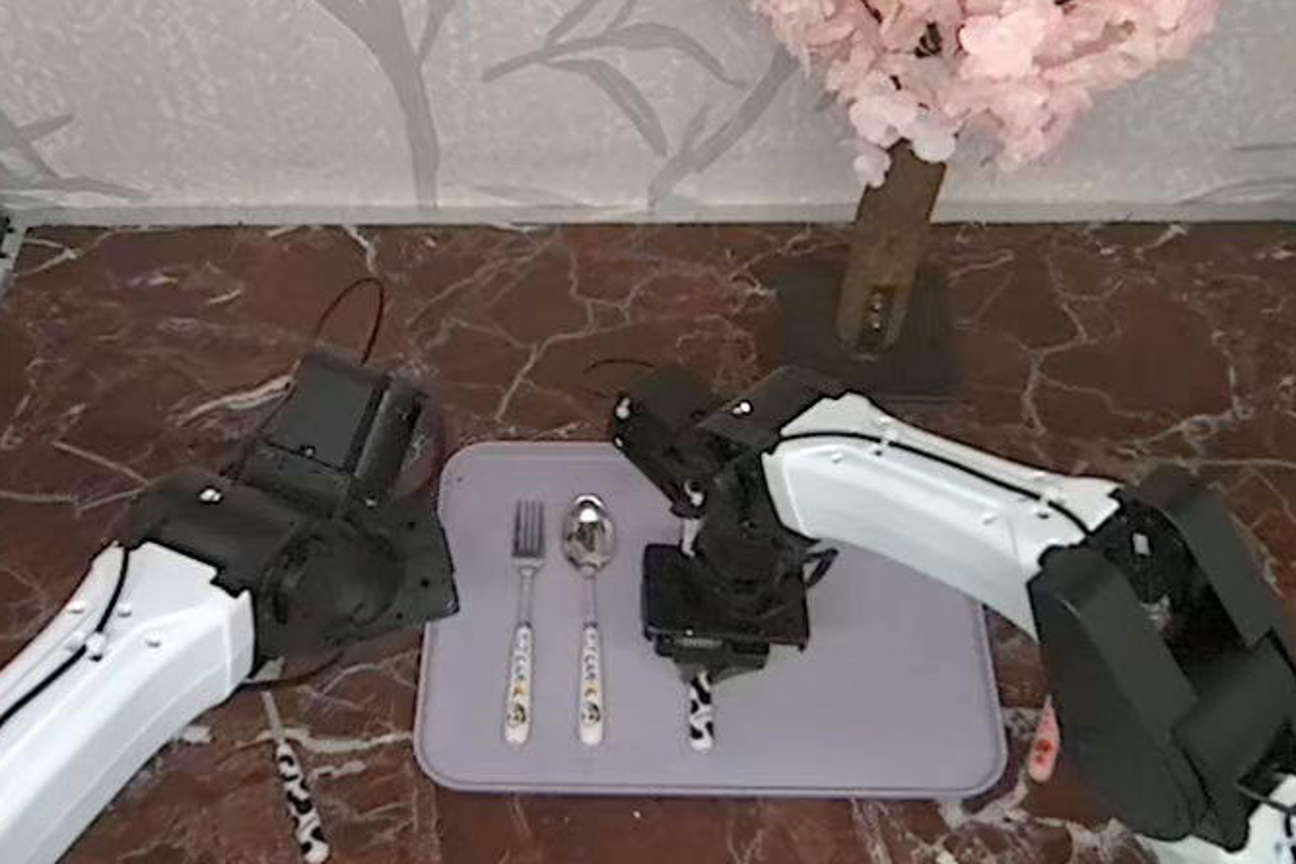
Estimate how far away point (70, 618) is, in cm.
53.7
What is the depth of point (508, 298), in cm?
118.2
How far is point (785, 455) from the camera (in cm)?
70.7
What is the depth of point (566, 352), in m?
1.150
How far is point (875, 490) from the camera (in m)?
0.666
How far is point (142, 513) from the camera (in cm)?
58.9
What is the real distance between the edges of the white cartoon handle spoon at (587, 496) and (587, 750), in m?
0.177
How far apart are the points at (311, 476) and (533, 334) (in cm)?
51.7
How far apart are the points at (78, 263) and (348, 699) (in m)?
0.481
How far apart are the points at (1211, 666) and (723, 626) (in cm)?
32.9
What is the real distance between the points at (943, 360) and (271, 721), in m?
0.578
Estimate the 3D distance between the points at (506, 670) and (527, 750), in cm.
5.7
